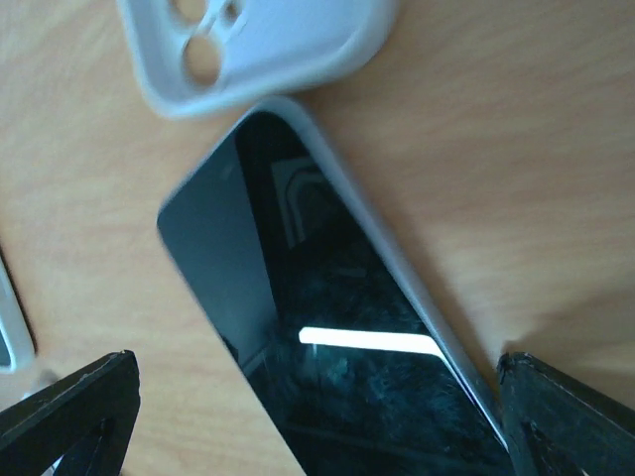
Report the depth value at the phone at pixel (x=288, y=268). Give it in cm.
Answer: Around 12 cm
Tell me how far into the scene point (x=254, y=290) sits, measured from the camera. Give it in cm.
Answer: Around 13 cm
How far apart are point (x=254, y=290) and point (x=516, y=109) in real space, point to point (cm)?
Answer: Around 9 cm
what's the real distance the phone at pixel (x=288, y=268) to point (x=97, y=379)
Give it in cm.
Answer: Around 6 cm
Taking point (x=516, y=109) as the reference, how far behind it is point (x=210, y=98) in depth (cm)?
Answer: Around 3 cm
